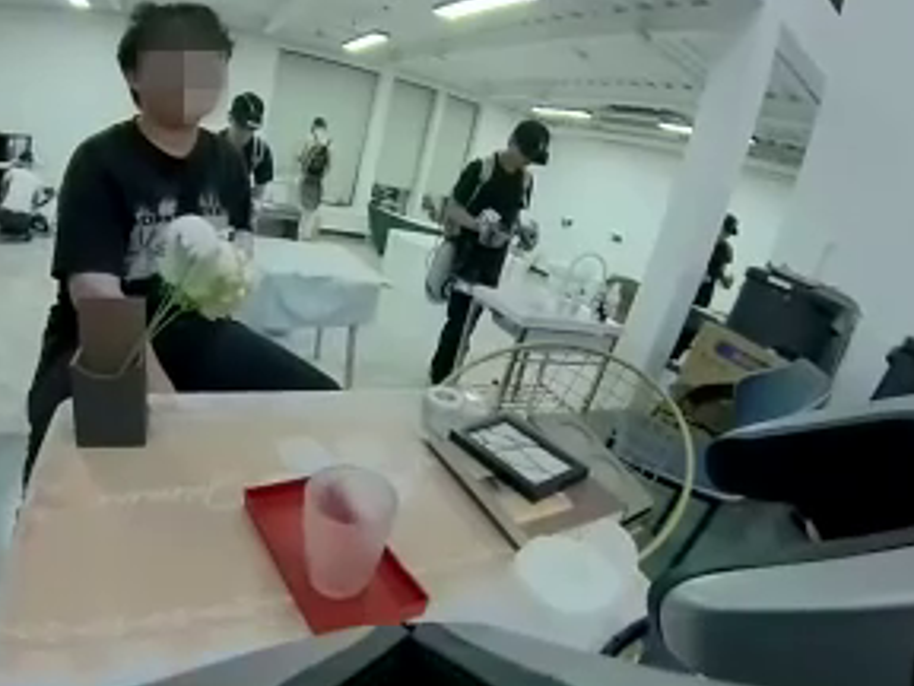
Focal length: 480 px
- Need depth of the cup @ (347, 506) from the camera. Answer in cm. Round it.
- about 39 cm
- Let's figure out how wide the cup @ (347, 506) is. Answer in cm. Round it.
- about 6 cm
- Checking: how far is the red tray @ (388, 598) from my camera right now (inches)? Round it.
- about 16 in
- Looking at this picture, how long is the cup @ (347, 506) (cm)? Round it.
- about 11 cm
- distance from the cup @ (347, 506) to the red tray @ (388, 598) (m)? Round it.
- about 0.09 m
